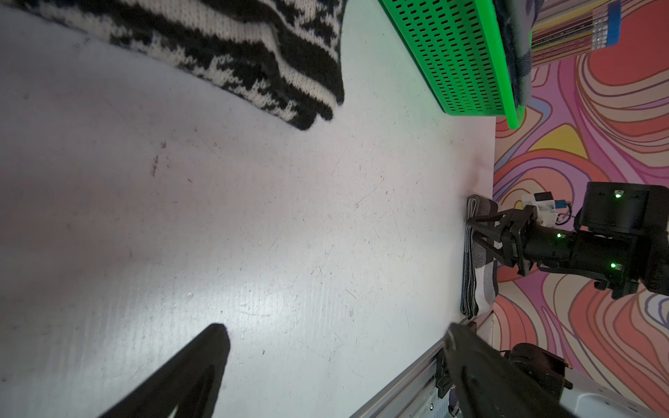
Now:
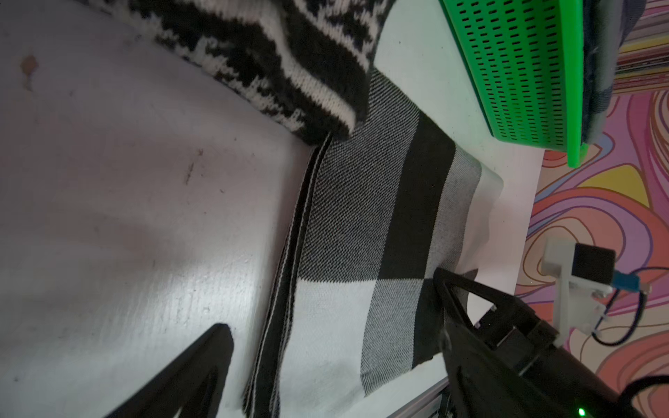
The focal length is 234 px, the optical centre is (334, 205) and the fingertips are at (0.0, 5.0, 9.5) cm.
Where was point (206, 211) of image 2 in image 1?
[177, 200]
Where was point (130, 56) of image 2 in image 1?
[82, 58]
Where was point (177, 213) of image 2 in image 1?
[148, 204]
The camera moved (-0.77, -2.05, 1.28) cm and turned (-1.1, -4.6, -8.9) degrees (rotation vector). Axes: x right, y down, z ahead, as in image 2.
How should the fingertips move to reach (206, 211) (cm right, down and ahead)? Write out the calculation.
In image 1: (177, 200)
Lens distortion: small
With the camera's turn undone = (177, 200) rotated by (1.1, 4.6, 8.9) degrees = (205, 174)
Parallax in y = 174 - 211 = -37 px
Pixels from centre = 174 - 205 = -31 px
Depth = (focal length * move down - pixels from centre * move ahead) / parallax = (234 * (-2.05) - (-31) * 1.28) / (-37) = (-479.7 - (-39.68)) / (-37) = -440.02 / (-37) = 11.9 cm
Right of the camera = (x - centre x) * depth / focal length = (206 - 334) * 11.9 / 234 = -6.5 cm
Down from the camera = (y - centre y) * depth / focal length = (211 - 205) * 11.9 / 234 = 0.3 cm
Offset = (right, down, depth) - fingertips = (-6.5, 0.3, 11.9) - (0.0, 5.0, 9.5) = (-6.5, -4.7, 2.4) cm
Would closing now pinch that exact spot? no
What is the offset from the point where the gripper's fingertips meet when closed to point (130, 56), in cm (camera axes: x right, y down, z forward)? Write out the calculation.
In image 1: (82, 58)
Lens distortion: small
With the camera's turn undone = (82, 58) rotated by (1.1, 4.6, 8.9) degrees = (140, 29)
Parallax in y = 29 - 56 = -27 px
Pixels from centre = 29 - 205 = -176 px
Depth = (focal length * move down - pixels from centre * move ahead) / parallax = (234 * (-2.05) - (-176) * 1.28) / (-27) = (-479.7 - (-225.28)) / (-27) = -254.42 / (-27) = 9.4 cm
Right of the camera: about -8.3 cm
Down from the camera: about -5.7 cm
Offset = (right, down, depth) - fingertips = (-8.3, -5.7, 9.4) - (0.0, 5.0, 9.5) = (-8.3, -10.7, -0.1) cm
Would closing now pinch that exact spot? no
